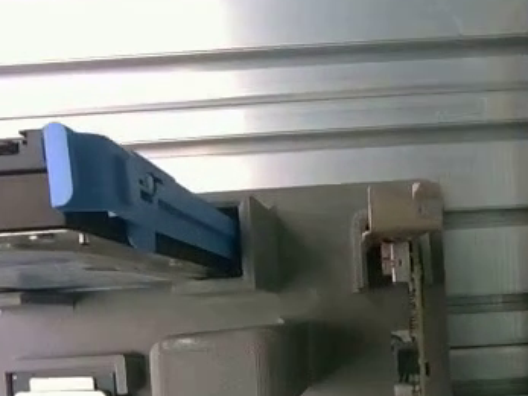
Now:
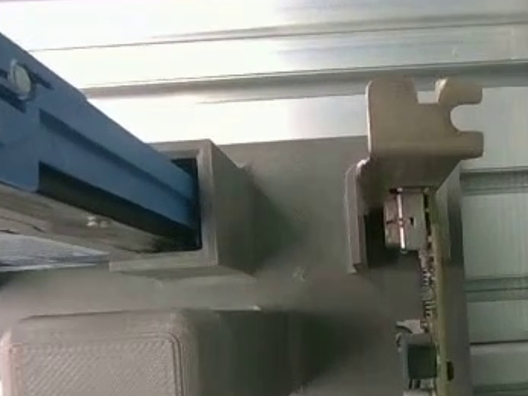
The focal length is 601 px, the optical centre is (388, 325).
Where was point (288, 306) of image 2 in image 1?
[305, 318]
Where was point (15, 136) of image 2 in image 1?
[147, 220]
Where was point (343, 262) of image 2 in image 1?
[349, 285]
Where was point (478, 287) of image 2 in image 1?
[457, 302]
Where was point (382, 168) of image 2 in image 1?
[378, 234]
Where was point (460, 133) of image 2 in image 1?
[427, 217]
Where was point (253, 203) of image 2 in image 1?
[277, 236]
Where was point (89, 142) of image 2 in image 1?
[179, 212]
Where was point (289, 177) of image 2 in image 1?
[306, 215]
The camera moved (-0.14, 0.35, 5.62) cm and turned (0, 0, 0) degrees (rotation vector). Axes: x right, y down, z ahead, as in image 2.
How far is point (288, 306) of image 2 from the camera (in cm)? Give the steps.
Match in image 1: (305, 318)
Lens distortion: small
With the camera's turn undone = (305, 318) rotated by (0, 0, 0) degrees = (305, 318)
Parallax in x = 305 - 288 = 17 px
Pixels from centre = 305 - 388 = -83 px
Depth = (focal length · move right - pixels from centre · move ahead) / parallax = (601 · (-0.14) - (-83) · 5.62) / 17 = (-84.14 - (-466.46)) / 17 = 382.32 / 17 = 22.5 cm
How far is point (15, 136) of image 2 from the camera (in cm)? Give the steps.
Match in image 1: (147, 220)
Lens distortion: small
With the camera's turn undone = (147, 220) rotated by (0, 0, 0) degrees = (147, 220)
Parallax in x = 147 - 15 = 132 px
Pixels from centre = 147 - 388 = -241 px
Depth = (focal length · move right - pixels from centre · move ahead) / parallax = (601 · (-0.14) - (-241) · 5.62) / 132 = (-84.14 - (-1354.42)) / 132 = 1270.28 / 132 = 9.6 cm
